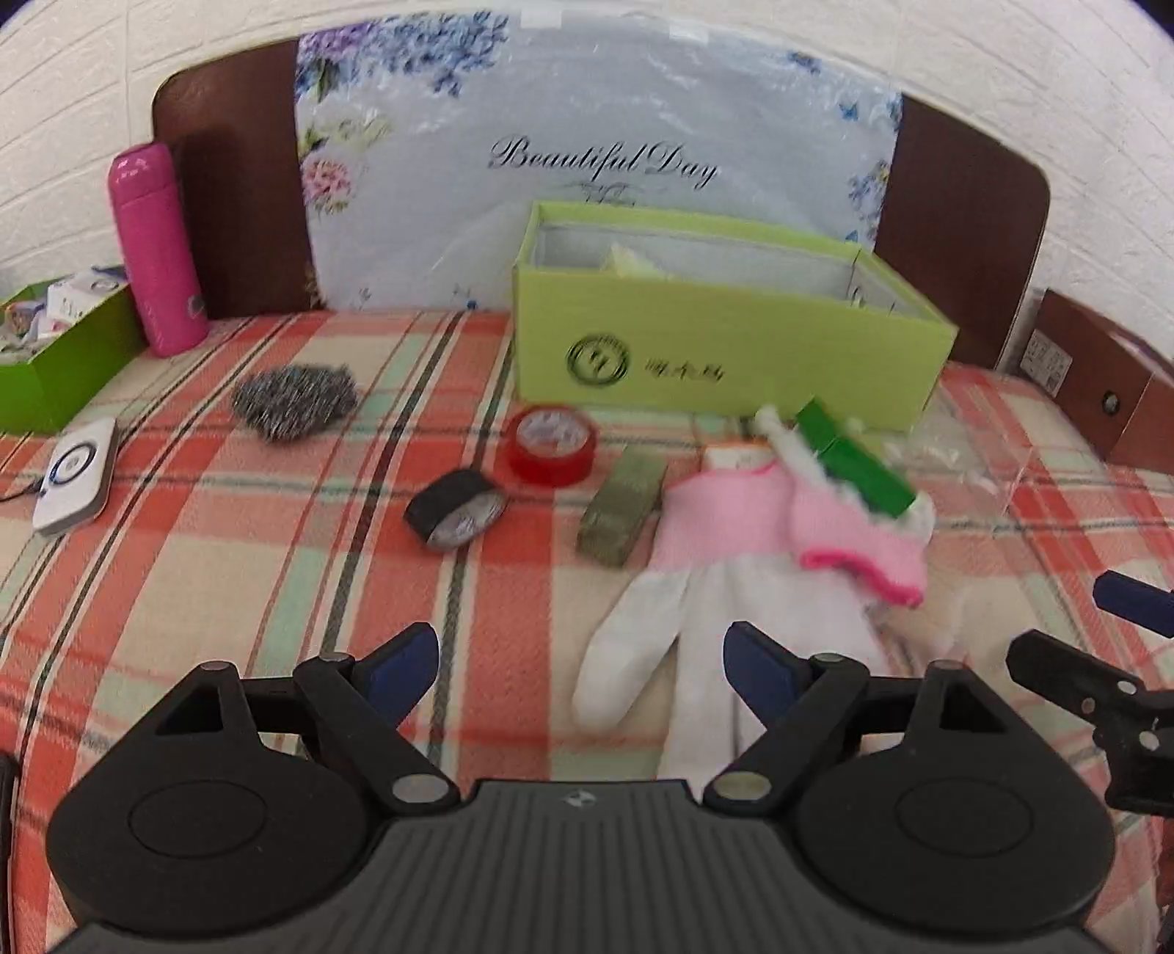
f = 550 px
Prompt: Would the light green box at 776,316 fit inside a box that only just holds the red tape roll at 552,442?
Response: No

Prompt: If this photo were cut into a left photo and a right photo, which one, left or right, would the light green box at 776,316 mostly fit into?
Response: Right

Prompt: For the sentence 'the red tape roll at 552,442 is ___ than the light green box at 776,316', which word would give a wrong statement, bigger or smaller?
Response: Bigger

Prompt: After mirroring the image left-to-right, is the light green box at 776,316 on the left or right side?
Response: Left

